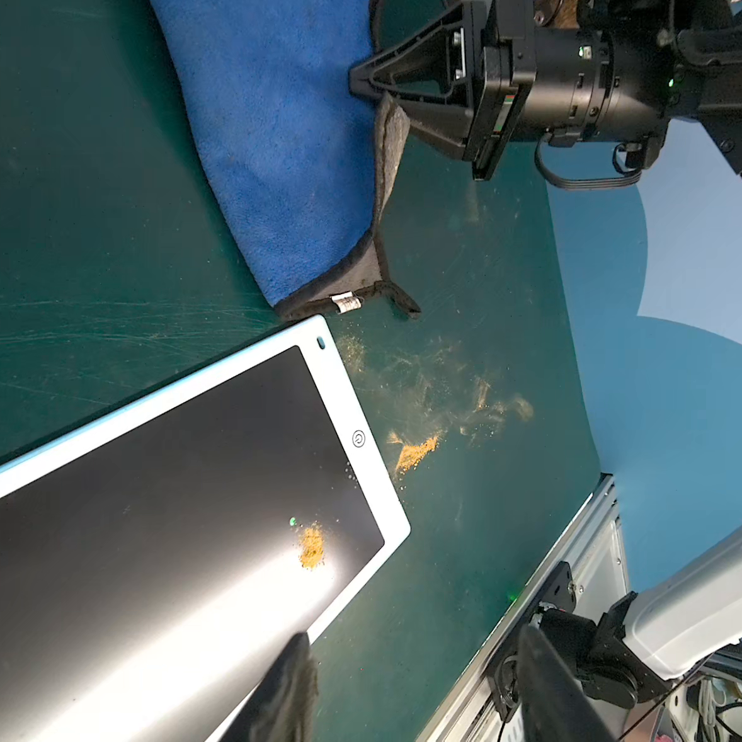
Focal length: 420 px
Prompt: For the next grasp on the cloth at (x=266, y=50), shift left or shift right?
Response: Left.

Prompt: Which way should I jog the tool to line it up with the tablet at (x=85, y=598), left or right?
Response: Hmm, left.

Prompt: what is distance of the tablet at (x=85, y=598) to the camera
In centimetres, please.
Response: I'd estimate 20.7 centimeters.

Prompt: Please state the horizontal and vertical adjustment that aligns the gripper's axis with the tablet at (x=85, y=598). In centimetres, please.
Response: Go 16.2 centimeters left and 9.1 centimeters down.

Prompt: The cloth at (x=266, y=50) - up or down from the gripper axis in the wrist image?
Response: Needs to go up.

